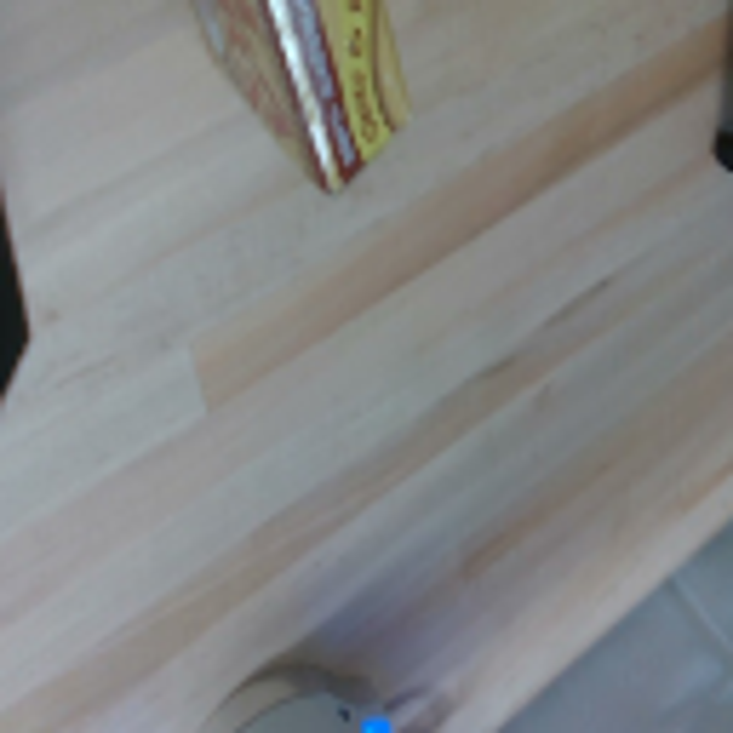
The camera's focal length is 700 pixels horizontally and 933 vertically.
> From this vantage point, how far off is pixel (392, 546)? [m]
0.469
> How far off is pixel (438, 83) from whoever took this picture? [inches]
14.6
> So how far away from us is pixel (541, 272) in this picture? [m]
0.453
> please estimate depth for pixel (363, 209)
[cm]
37.7
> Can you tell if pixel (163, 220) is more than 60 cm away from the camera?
no
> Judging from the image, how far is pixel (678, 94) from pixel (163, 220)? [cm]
32.6
